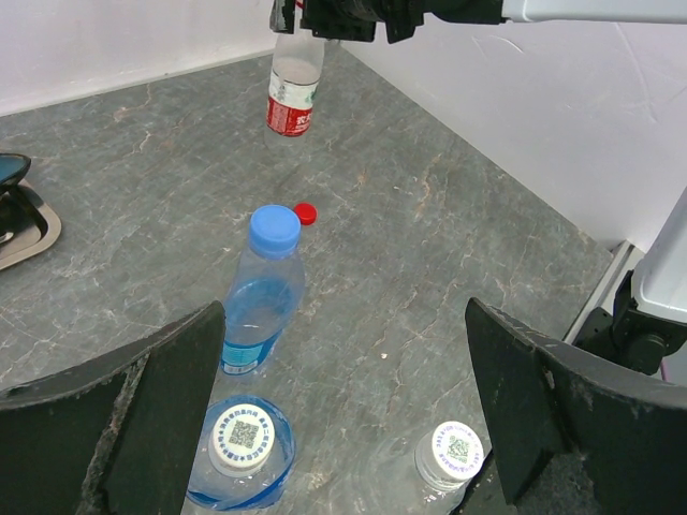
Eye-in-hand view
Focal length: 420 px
> Suppose we store range-from-camera for the red cap at (308,215) and the blue-capped bottle at (268,287). Which gets the minimum of the two ranges, the blue-capped bottle at (268,287) or the red cap at (308,215)?
[A] the blue-capped bottle
[B] the red cap
[A]
> Moving the blue-capped bottle at (268,287) and the red cap at (308,215) only sideways so that one eclipses the other as seen from the camera, which does the eclipsing, the red cap at (308,215) or the blue-capped bottle at (268,287)?
[A] the blue-capped bottle
[B] the red cap
[A]
> If you convert top-origin pixel y to y-up coordinates using y' = height - y, which has the larger y', the red cap at (308,215) or the white cap at (242,437)?
[A] the white cap
[B] the red cap
[B]
